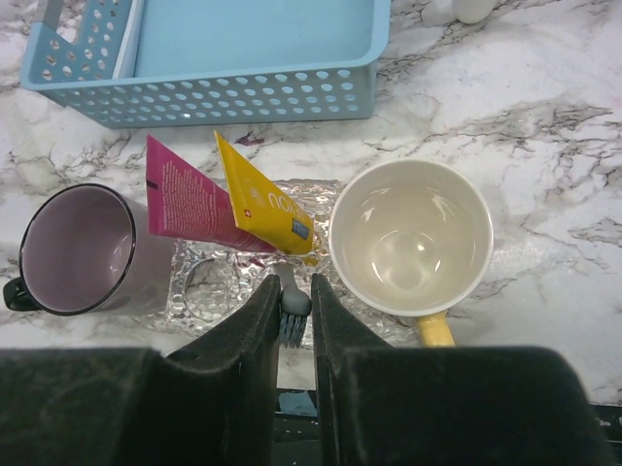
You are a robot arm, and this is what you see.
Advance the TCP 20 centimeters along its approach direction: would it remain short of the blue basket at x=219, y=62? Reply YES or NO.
YES
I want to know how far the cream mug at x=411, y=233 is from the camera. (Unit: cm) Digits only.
28.3
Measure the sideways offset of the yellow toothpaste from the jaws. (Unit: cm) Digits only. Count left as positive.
1.6
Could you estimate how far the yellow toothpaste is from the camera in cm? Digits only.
18.2
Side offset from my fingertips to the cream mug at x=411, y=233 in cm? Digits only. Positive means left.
-7.9
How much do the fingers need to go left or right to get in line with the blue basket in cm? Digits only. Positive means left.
8.5
